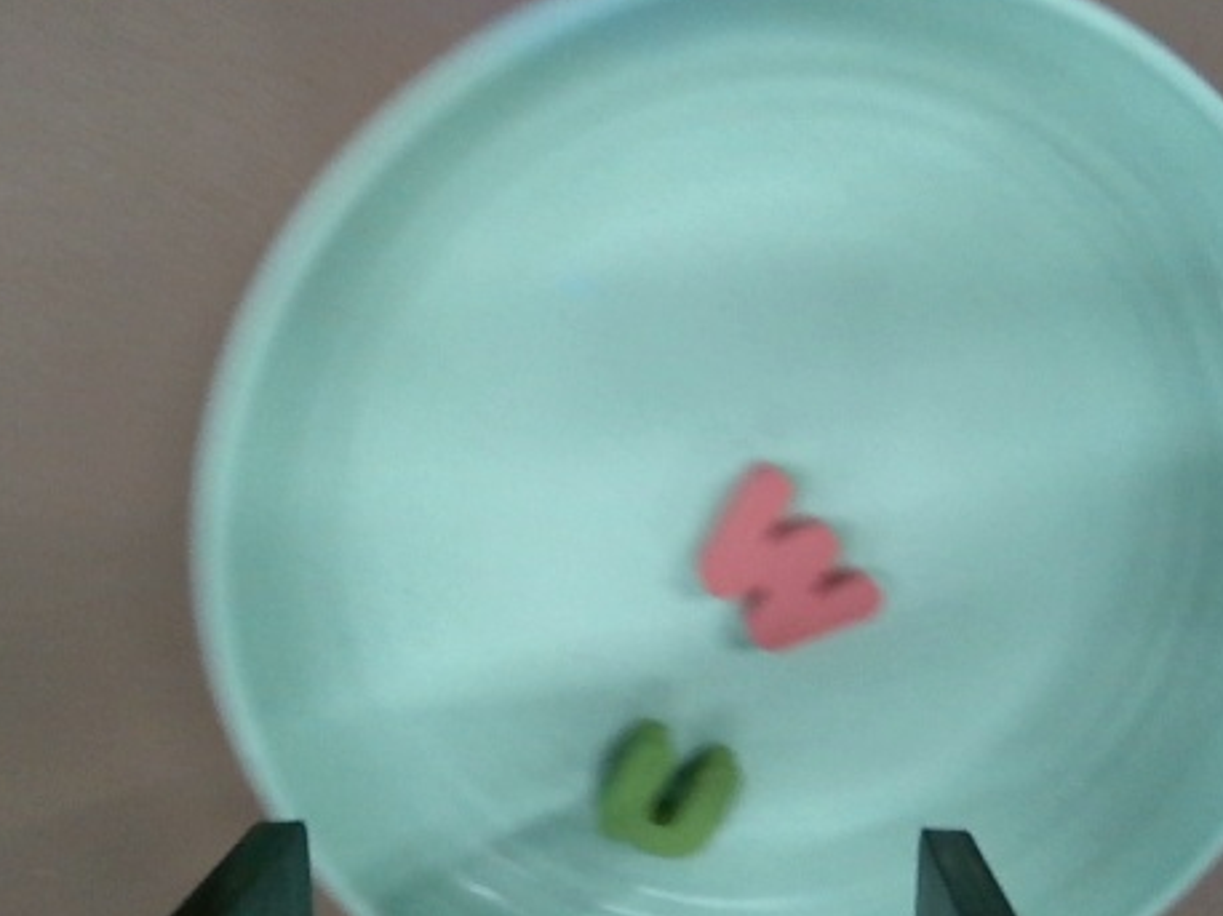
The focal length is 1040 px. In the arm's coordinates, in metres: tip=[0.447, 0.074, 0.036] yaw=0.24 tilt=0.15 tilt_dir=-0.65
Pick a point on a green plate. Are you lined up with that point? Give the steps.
Green plate: at (871, 217)
Spot straight below the gripper: (613, 745)
Error right in the image ≈ 0.047 m
Error up in the image ≈ 0.098 m
Image right, in the arm's axes = (cos(yaw), sin(yaw)) = (cos(0.24), sin(0.24)) = (0.971, 0.238)
Image up, in the arm's axes = (-sin(yaw), cos(yaw)) = (-0.238, 0.971)
Move = error right × image right + error up × image up = 0.047 × (0.971, 0.238) + 0.098 × (-0.238, 0.971) = (0.022, 0.106) m
New position = tip + move = (0.447, 0.074) + (0.022, 0.106) = (0.469, 0.180) m
Length of the move = √(0.022² + 0.106²) = 0.108 m
Lined up (within 0.02 m)? 0.108 ≥ 0.02, so no
